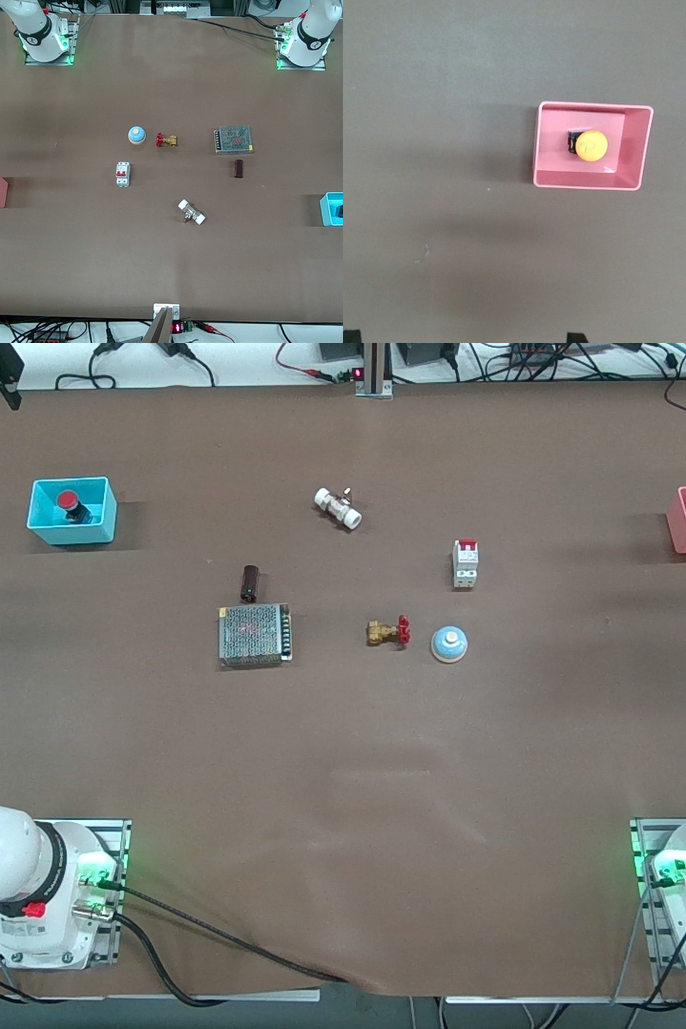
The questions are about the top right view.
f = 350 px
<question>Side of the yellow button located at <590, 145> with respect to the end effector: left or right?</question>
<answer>right</answer>
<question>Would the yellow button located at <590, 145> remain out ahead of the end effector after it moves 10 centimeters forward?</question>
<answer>yes</answer>
